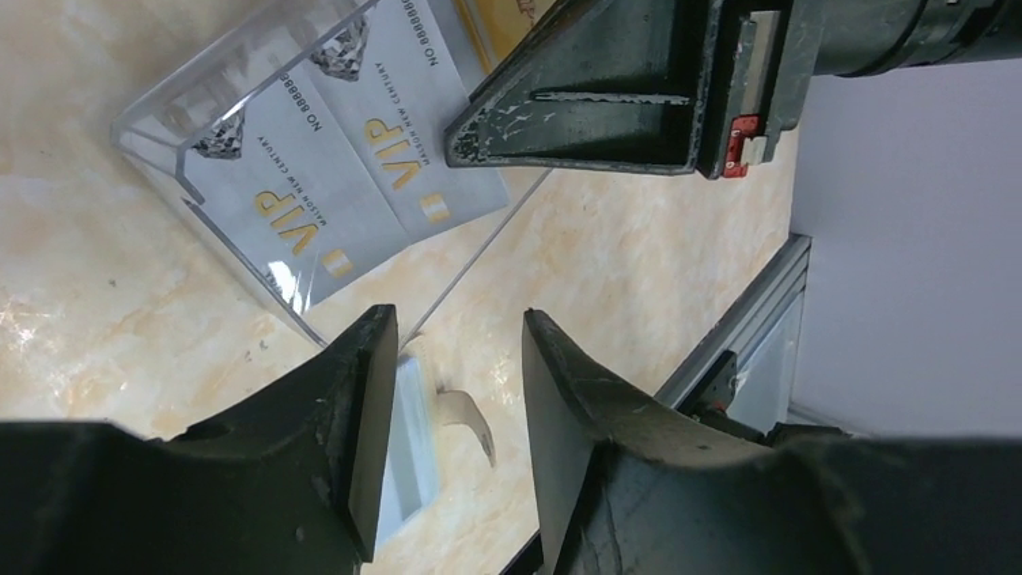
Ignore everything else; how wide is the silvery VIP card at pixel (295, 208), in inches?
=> 2.0
